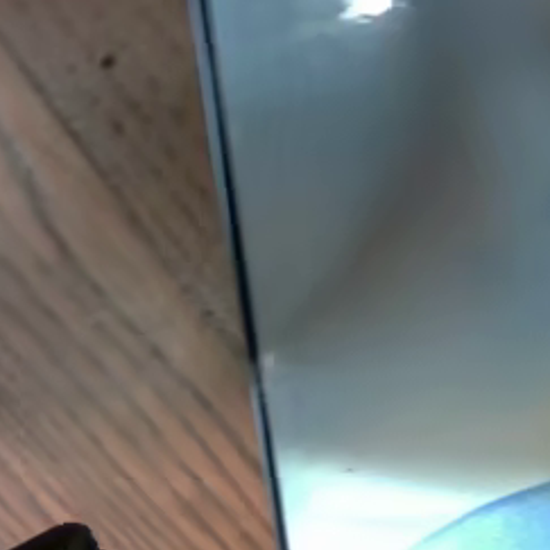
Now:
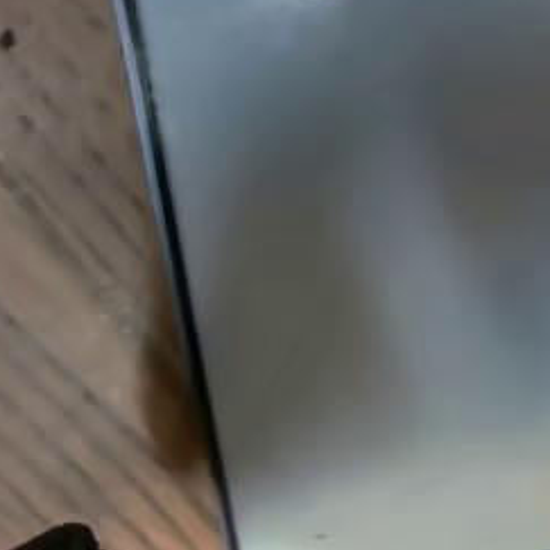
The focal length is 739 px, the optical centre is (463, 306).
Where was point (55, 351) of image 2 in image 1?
[131, 314]
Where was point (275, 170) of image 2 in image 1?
[313, 161]
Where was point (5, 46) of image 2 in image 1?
[105, 67]
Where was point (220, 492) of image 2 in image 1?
[263, 433]
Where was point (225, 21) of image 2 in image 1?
[277, 47]
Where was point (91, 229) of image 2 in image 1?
[165, 212]
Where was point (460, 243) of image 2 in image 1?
[457, 218]
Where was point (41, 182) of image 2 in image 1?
[128, 174]
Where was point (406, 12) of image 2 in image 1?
[413, 39]
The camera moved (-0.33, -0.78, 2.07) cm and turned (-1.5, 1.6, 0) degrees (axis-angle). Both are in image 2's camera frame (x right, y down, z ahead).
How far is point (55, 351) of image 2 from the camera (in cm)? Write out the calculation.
In image 1: (131, 314)
Lens distortion: small
With the camera's turn undone = (131, 314) rotated by (1.5, -1.6, 0) degrees = (106, 295)
Shift in y = 295 - 351 = -56 px
Pixels from centre = 295 - 306 = -11 px
Depth = (focal length * move down - pixels from centre * move ahead) / shift = (739 * (-0.78) - (-11) * 2.07) / (-56) = (-576.42 - (-22.77)) / (-56) = -553.65 / (-56) = 9.9 cm
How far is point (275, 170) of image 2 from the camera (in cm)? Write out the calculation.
In image 1: (313, 161)
Lens distortion: small
With the camera's turn undone = (313, 161) rotated by (1.5, -1.6, 0) degrees = (290, 140)
Shift in y = 140 - 170 = -30 px
Pixels from centre = 140 - 306 = -166 px
Depth = (focal length * move down - pixels from centre * move ahead) / shift = (739 * (-0.78) - (-166) * 2.07) / (-30) = (-576.42 - (-343.62)) / (-30) = -232.8 / (-30) = 7.8 cm
